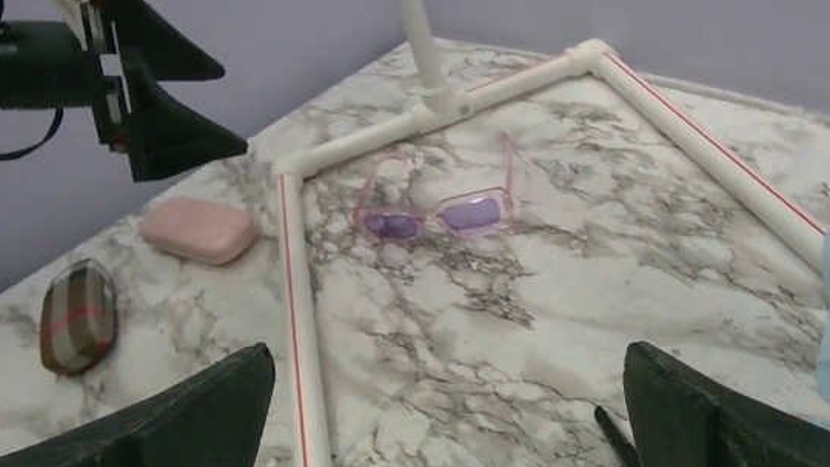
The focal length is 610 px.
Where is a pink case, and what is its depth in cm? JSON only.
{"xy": [208, 233], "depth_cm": 60.2}
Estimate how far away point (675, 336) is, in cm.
41.3
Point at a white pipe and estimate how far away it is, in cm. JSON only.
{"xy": [783, 218], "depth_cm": 43.8}
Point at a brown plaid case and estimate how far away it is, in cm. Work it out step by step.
Pixel: (79, 304)
Endpoints: (40, 316), (114, 316)
Apparent size = 114 - 40 = 74 px
Real size ~ 6.9 cm
Distance from the camera = focal length * real size / apparent size = 610 * 6.9 / 74 = 56.9 cm
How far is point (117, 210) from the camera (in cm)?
78.9
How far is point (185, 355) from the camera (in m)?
0.532
